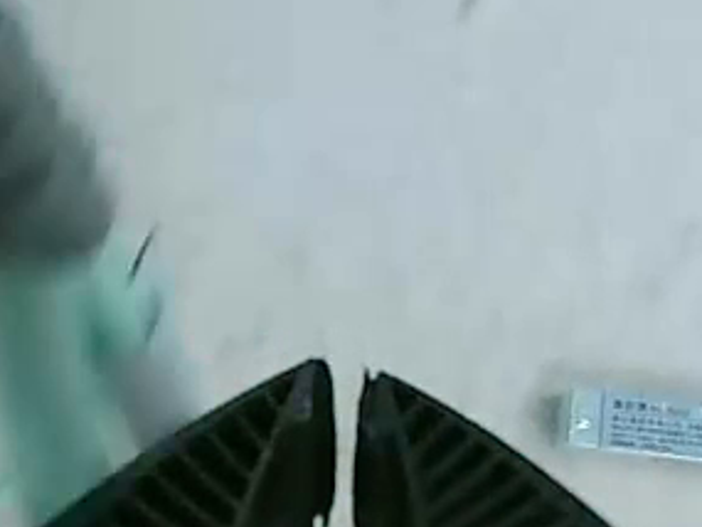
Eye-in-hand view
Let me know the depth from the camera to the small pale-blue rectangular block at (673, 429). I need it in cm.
30.7 cm
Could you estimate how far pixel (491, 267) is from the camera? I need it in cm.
31.9 cm
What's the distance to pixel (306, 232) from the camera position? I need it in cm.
31.9 cm
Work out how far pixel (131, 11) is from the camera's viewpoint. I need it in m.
0.331 m
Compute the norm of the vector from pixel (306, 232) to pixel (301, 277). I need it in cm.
1.3 cm
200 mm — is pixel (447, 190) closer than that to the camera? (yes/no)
no
